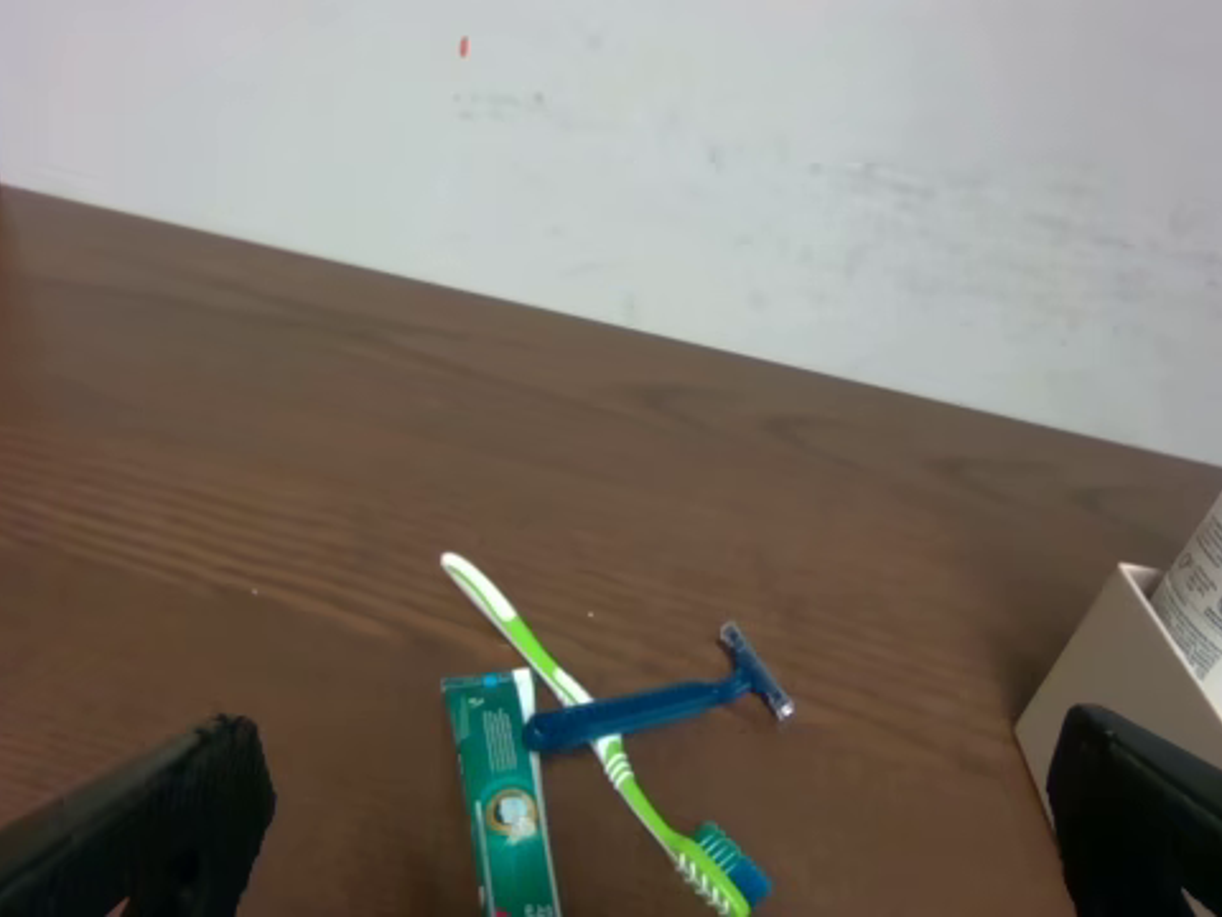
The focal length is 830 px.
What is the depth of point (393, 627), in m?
0.328
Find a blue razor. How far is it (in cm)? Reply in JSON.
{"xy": [568, 727], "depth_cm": 28.5}
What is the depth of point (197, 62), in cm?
56.3
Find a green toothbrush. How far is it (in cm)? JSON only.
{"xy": [703, 854], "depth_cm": 26.0}
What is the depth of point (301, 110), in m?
0.571
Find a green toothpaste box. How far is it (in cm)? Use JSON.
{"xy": [490, 701], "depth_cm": 29.1}
